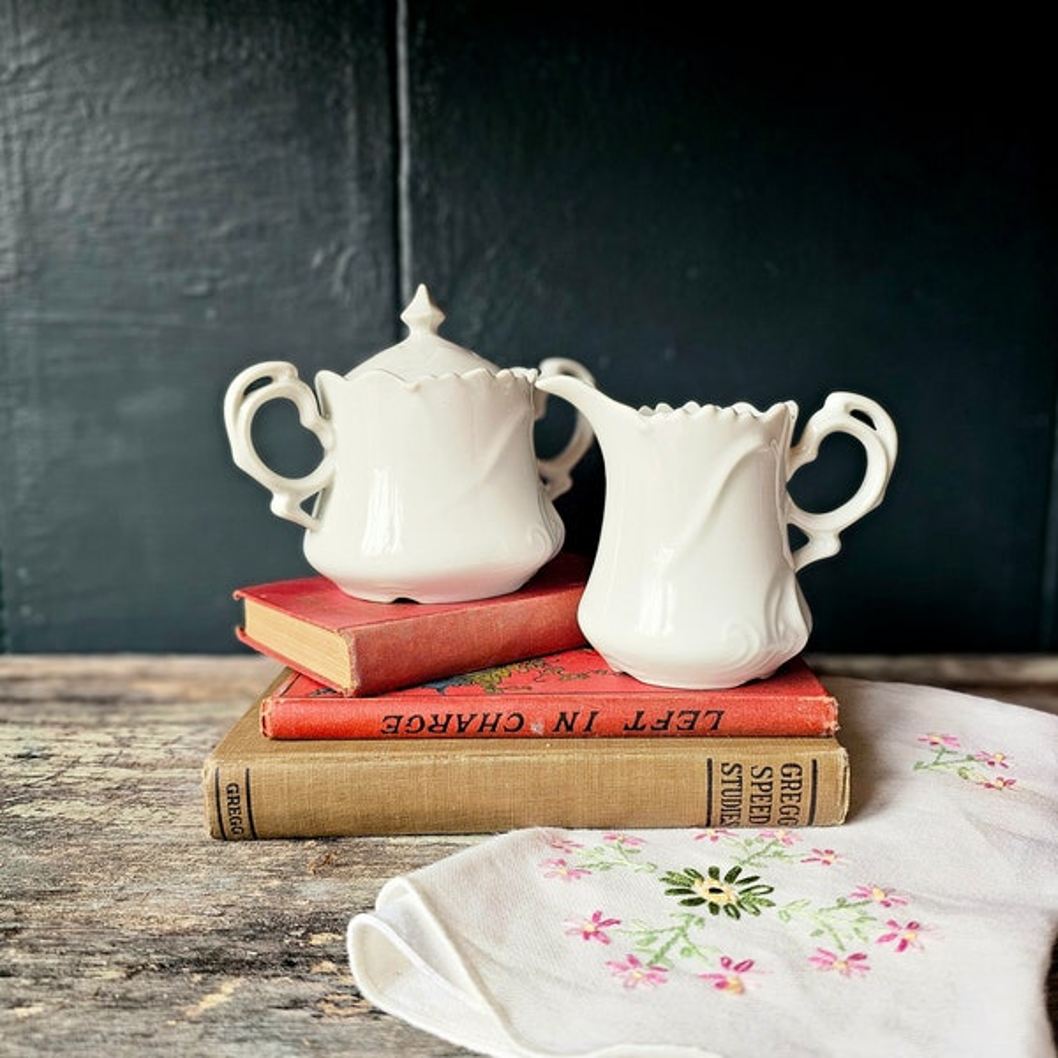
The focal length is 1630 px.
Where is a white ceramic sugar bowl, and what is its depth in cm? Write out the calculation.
Location: (418, 466)
Endpoints: (224, 417), (552, 505)
Apparent span = sqrt((552 - 224)**2 + (505 - 417)**2) = 340 px
Real span ~ 11.2 cm
Distance from the camera = focal length * real span / apparent span = 1630 * 11.2 / 340 = 53.7 cm
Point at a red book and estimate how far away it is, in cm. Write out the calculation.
Location: (547, 706)
Endpoints: (261, 711), (833, 700)
Apparent span = sqrt((833 - 261)**2 + (711 - 700)**2) = 572 px
Real span ~ 17.7 cm
Distance from the camera = focal length * real span / apparent span = 1630 * 17.7 / 572 = 50.4 cm
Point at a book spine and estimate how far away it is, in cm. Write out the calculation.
Location: (526, 792)
Endpoints: (208, 797), (843, 782)
Apparent span = sqrt((843 - 208)**2 + (797 - 782)**2) = 635 px
Real span ~ 19.3 cm
Distance from the camera = focal length * real span / apparent span = 1630 * 19.3 / 635 = 49.5 cm
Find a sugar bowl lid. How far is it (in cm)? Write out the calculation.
Location: (424, 348)
Endpoints: (346, 374), (492, 364)
Apparent span = sqrt((492 - 346)**2 + (374 - 364)**2) = 146 px
Real span ~ 4.9 cm
Distance from the camera = focal length * real span / apparent span = 1630 * 4.9 / 146 = 54.7 cm
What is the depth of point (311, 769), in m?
0.495
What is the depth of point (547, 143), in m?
0.660
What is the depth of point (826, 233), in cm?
66.5
